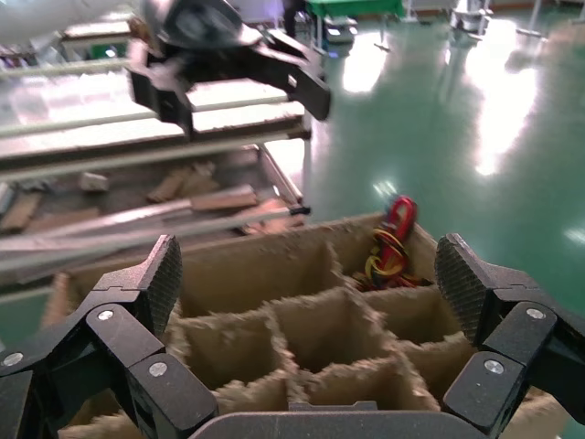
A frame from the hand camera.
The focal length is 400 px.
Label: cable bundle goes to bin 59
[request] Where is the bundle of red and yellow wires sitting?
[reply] It's in a back compartment of the divided cardboard box.
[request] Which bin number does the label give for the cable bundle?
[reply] Bin 59
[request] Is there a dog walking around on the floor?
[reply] No, there isn't.
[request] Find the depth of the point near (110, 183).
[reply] 5.3 ft
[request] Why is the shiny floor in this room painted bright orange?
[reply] The floor isn't orange; it's green.
